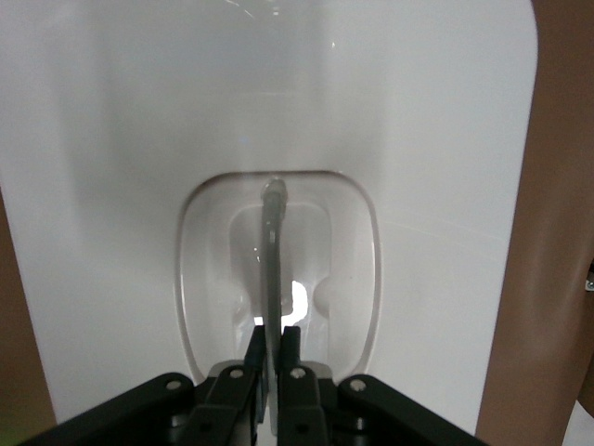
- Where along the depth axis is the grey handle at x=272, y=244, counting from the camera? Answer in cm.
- 19.2 cm.
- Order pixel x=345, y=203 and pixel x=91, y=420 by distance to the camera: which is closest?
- Pixel x=91, y=420.
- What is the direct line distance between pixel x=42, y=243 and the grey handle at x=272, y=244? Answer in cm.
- 13.7 cm.
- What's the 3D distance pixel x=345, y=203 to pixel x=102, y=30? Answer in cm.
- 16.0 cm.
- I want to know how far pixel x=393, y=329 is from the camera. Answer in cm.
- 24.9 cm.
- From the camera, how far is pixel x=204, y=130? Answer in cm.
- 20.1 cm.
